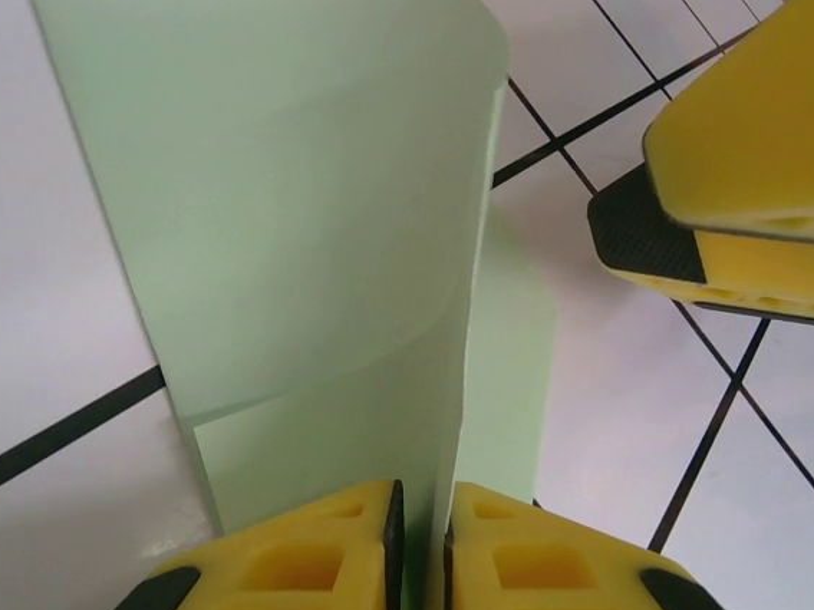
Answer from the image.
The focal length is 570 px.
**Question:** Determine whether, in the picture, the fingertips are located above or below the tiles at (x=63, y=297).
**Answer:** below

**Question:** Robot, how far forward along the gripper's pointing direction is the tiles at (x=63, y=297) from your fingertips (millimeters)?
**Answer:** 17

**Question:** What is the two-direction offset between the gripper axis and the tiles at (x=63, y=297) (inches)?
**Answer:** 2.4 left, 1.2 up

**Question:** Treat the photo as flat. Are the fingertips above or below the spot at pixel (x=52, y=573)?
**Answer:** above

